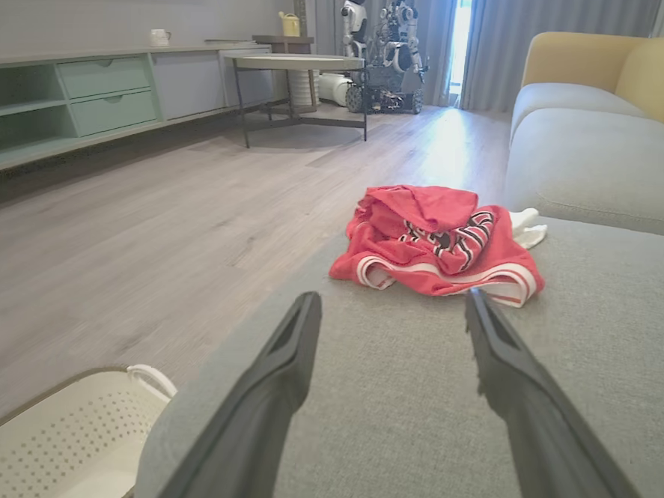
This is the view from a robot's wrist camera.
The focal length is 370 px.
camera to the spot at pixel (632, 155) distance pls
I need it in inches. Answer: Around 29.9 inches.
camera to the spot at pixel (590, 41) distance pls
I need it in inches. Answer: Around 89.0 inches.
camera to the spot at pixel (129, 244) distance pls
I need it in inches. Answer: Around 49.5 inches.
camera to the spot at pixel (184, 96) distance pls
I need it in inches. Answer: Around 86.7 inches.
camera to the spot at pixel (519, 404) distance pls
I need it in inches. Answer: Around 2.7 inches.
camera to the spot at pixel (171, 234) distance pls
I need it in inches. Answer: Around 51.7 inches.
